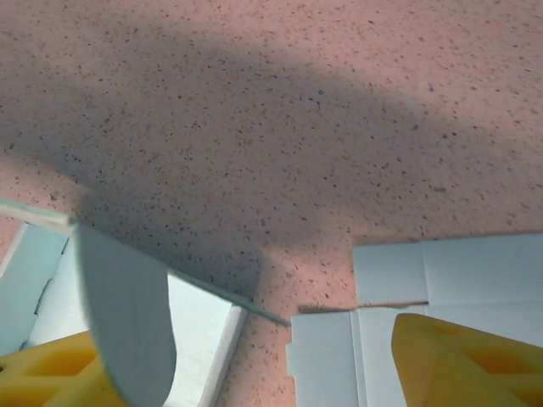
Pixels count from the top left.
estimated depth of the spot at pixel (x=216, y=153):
24.7 cm
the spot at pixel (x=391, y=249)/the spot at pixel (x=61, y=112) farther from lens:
the spot at pixel (x=61, y=112)
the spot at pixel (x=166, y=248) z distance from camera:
23.6 cm
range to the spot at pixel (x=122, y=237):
24.3 cm
